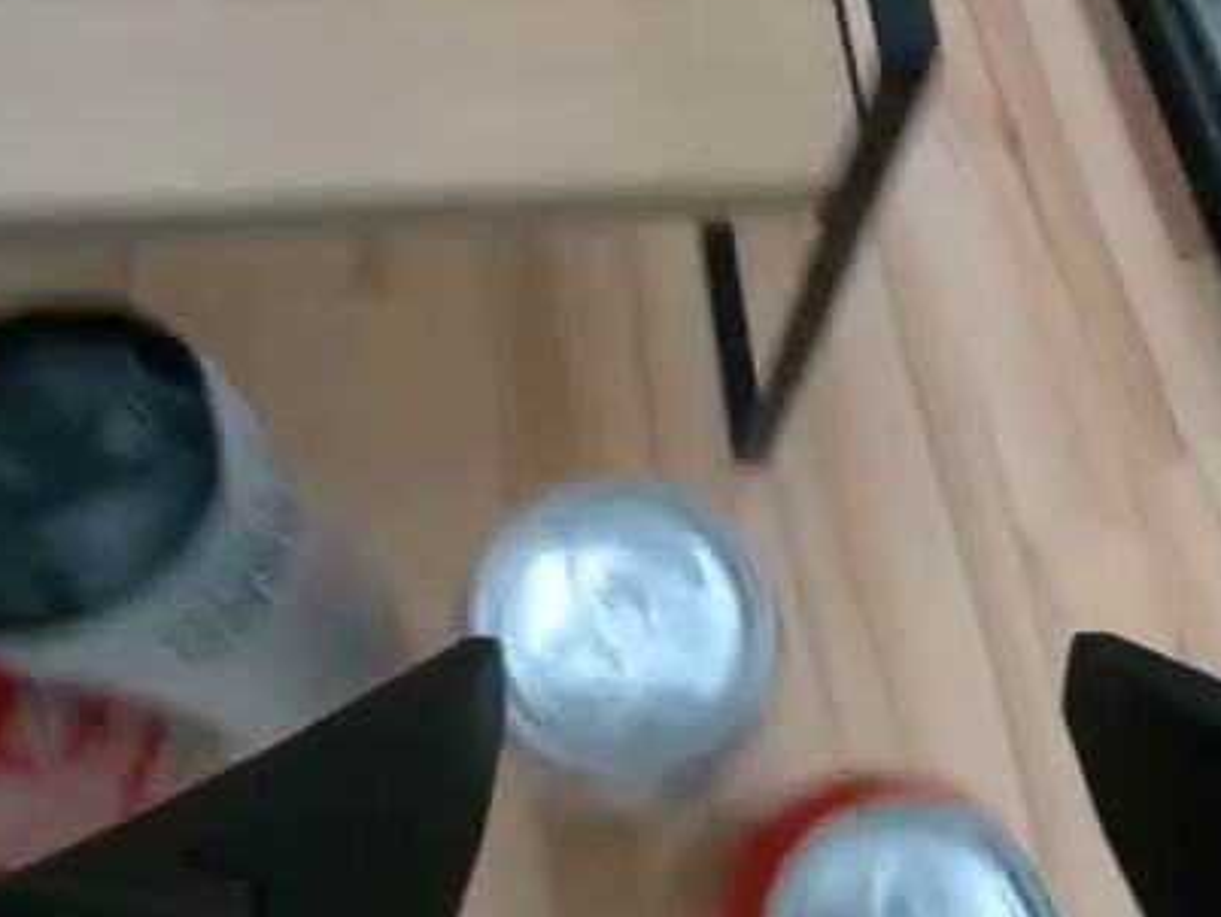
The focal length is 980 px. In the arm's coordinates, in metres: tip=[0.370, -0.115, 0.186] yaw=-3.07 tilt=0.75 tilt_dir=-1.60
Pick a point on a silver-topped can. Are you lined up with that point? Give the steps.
Silver-topped can: pixel (624, 623)
Where the gripper would land if lowered vertically: (713, 759)
Offset right in the image ≈ -0.017 m
Offset up in the image ≈ 0.022 m
Image right, in the arm's axes = (cos(yaw), sin(yaw)) = (cos(-3.07), sin(-3.07)) = (-0.997, -0.072)
Image up, in the arm's axes = (-sin(yaw), cos(yaw)) = (0.072, -0.997)
Move = offset right × image right + offset up × image up = -0.017 × (-0.997, -0.072) + 0.022 × (0.072, -0.997) = (0.019, -0.021) m
New position = tip + move = (0.370, -0.115) + (0.019, -0.021) = (0.389, -0.136) m
Distance to move = √(0.019² + (-0.021)²) = 0.028 m
Lined up (within 0.02 m)? 0.028 ≥ 0.02, so no
